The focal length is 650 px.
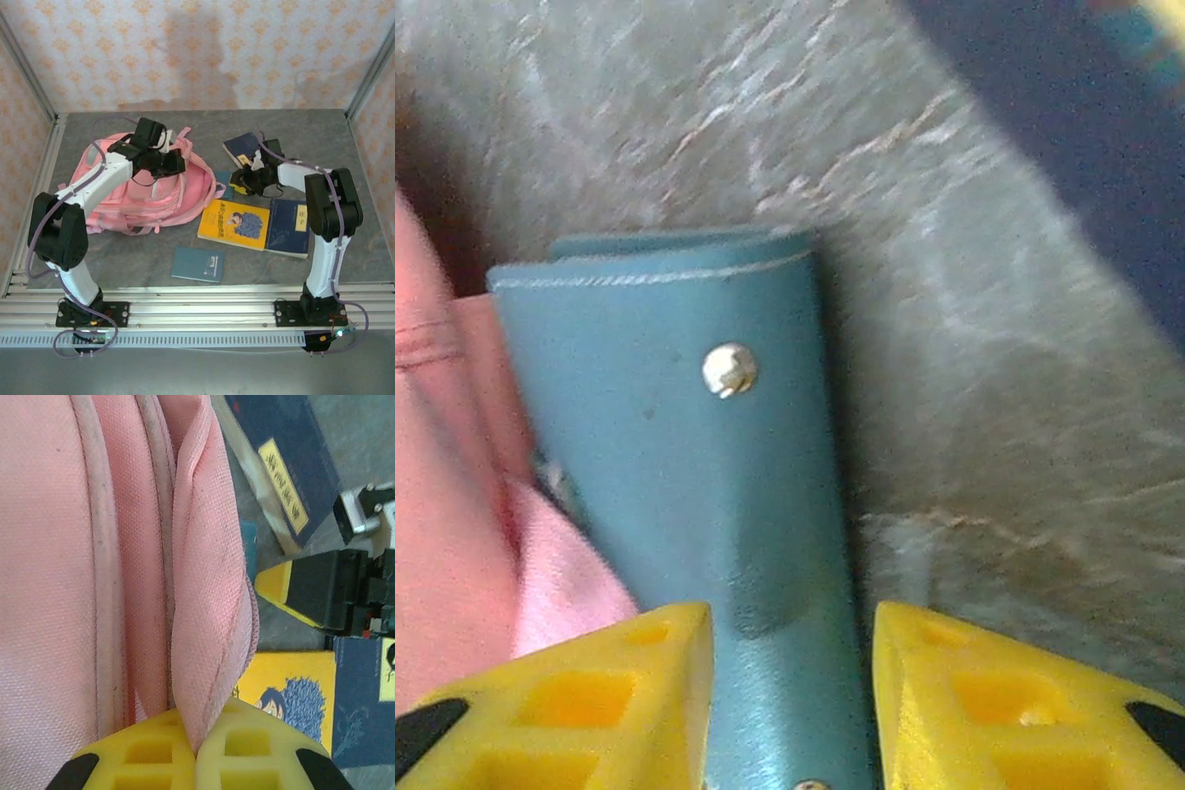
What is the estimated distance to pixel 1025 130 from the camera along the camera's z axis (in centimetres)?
6.3

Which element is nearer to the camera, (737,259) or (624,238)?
(737,259)

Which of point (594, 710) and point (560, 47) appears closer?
point (594, 710)

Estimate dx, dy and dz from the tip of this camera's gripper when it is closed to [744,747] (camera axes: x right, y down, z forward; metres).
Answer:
(-0.008, 0.023, 0.010)

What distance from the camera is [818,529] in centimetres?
9.2

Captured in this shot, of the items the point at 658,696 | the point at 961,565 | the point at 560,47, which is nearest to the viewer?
the point at 658,696

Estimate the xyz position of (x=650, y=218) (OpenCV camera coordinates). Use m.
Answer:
(-0.024, -0.031, 0.113)

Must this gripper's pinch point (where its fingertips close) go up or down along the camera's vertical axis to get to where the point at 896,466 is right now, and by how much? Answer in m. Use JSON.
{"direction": "up", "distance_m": 0.024}

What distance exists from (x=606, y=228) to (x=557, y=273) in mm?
32

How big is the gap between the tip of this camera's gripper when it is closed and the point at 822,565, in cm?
1.0

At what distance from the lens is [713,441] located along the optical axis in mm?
85

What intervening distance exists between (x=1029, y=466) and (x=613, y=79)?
0.09 meters

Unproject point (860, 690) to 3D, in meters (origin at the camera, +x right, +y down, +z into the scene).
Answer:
(0.012, 0.049, 0.106)

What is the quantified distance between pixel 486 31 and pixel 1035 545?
14.2 cm

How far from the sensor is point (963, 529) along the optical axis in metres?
0.09

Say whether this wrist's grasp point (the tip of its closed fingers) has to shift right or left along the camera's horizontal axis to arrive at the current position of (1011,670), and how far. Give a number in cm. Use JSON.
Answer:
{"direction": "right", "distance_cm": 2.4}

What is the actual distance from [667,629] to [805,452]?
0.03 metres

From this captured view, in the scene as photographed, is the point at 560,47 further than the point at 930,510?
Yes

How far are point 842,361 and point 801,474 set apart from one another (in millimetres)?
17

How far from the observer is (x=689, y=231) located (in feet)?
0.35

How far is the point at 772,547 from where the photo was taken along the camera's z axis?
90 millimetres

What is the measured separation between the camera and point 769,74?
8.6 centimetres

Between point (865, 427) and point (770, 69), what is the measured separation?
1.99 inches

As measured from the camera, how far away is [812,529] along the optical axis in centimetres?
9.1

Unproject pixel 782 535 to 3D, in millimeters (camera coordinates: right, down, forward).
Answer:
(-1, 19, 89)

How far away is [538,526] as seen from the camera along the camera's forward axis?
12.7 centimetres

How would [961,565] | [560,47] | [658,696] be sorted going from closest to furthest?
1. [658,696]
2. [961,565]
3. [560,47]
